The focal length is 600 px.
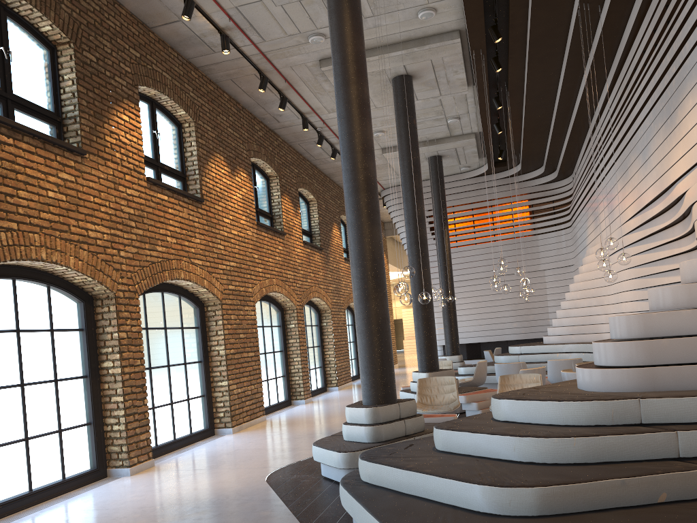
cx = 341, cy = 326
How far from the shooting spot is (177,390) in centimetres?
923

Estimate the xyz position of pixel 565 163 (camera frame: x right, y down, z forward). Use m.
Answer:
(5.79, -4.21, 15.49)

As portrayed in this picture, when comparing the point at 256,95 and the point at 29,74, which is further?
the point at 256,95

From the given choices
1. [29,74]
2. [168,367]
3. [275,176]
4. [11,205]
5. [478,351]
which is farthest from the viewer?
[478,351]

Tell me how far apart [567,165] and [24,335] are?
45.6ft

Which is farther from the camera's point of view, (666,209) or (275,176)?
(275,176)

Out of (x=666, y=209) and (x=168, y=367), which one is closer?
(x=666, y=209)

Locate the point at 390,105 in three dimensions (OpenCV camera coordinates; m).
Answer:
(0.98, -4.44, 12.09)

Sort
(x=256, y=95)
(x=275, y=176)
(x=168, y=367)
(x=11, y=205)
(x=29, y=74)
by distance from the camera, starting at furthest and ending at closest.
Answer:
(x=275, y=176)
(x=256, y=95)
(x=168, y=367)
(x=29, y=74)
(x=11, y=205)

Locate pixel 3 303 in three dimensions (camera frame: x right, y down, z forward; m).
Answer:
(-3.47, -0.24, 6.16)

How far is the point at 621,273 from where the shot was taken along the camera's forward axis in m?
10.3

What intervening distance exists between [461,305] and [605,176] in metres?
8.21

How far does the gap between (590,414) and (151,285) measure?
6.07 m

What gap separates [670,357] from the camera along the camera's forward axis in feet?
13.1

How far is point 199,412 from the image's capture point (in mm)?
9813

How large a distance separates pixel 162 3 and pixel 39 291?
14.1 ft

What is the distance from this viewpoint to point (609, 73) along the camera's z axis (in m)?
9.88

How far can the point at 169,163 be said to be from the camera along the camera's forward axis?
30.9 feet

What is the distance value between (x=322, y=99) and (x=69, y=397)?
7691 mm

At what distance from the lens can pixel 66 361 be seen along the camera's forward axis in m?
6.95

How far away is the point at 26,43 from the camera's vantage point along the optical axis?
21.9 feet

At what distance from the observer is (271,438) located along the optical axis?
30.1 feet

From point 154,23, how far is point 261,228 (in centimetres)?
440
